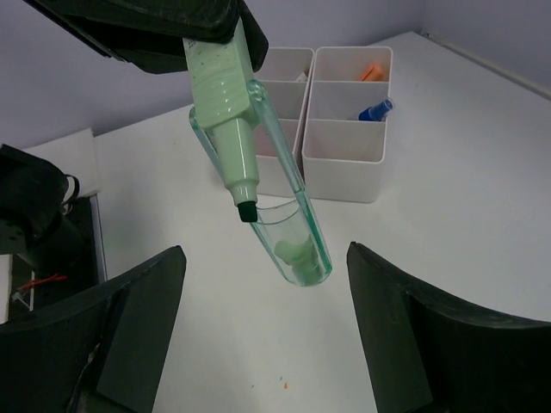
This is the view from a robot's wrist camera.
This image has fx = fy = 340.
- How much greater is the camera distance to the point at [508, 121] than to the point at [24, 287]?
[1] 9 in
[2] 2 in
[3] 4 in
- 3
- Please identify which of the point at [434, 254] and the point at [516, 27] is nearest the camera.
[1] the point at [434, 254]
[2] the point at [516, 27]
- 1
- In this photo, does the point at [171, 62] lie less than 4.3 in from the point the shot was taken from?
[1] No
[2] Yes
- 1
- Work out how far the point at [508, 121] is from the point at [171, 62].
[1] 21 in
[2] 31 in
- 1
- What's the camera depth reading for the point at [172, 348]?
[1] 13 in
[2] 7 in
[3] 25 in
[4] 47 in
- 1
